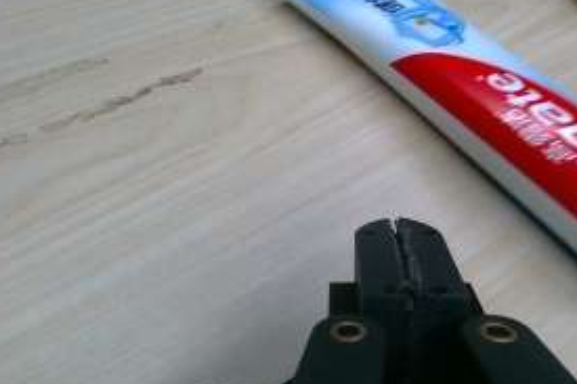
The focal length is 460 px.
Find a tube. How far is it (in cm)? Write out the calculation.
Location: (540, 133)
Edge pixels: (494, 181), (559, 88)
Size in pixels = √((559 - 494)² + (181 - 88)²) = 113 px
True size ≈ 3.7 cm
Distance from the camera = focal length × true size / size in pixels = 460 × 3.7 / 113 = 15.1 cm
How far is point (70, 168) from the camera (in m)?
0.151
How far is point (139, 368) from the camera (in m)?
0.124
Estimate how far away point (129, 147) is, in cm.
15.8
